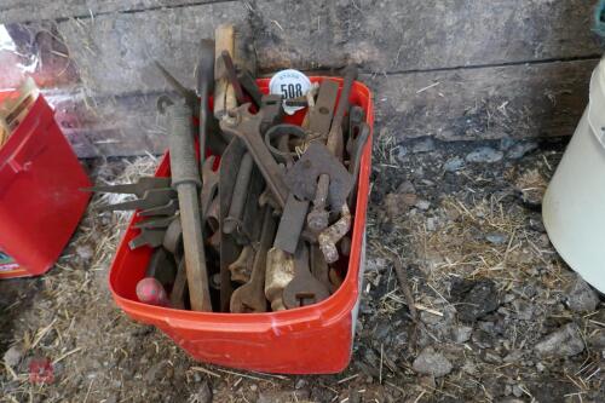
The true width of the white auction tag is fifty-three millimetres.
In reality, the red plastic bucket at (269, 329) is three hundred seven millimetres wide.
Of the red plastic bucket at (269, 329) and the small stone at (562, 343), the lower depth value goes to the red plastic bucket.
